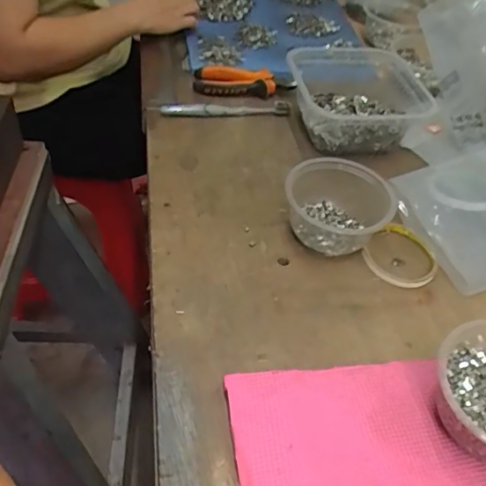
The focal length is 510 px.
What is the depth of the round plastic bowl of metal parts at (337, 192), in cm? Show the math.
Opposite edges: (288, 205), (397, 205)
True span parallel to the image plane ~ 11.9 cm
Apparent span = 397 - 288 = 109 px
Depth = focal length * true span / apparent span = 510 * 11.9 / 109 = 55.7 cm
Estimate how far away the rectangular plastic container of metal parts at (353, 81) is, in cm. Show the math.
Opposite edges: (296, 100), (435, 101)
True span parallel to the image plane ~ 19.4 cm
Apparent span = sqrt((435 - 296)**2 + (101 - 100)**2) = 139 px
Depth = focal length * true span / apparent span = 510 * 19.4 / 139 = 71.2 cm
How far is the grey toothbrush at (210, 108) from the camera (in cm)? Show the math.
Opposite edges: (146, 109), (290, 106)
True span parallel to the image plane ~ 20.0 cm
Apparent span = sqrt((290 - 146)**2 + (109 - 106)**2) = 144 px
Depth = focal length * true span / apparent span = 510 * 20.0 / 144 = 70.8 cm
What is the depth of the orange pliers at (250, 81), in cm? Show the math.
Opposite edges: (193, 79), (295, 83)
True span parallel to the image plane ~ 15.1 cm
Apparent span = sqrt((295 - 193)**2 + (83 - 79)**2) = 102 px
Depth = focal length * true span / apparent span = 510 * 15.1 / 102 = 75.5 cm
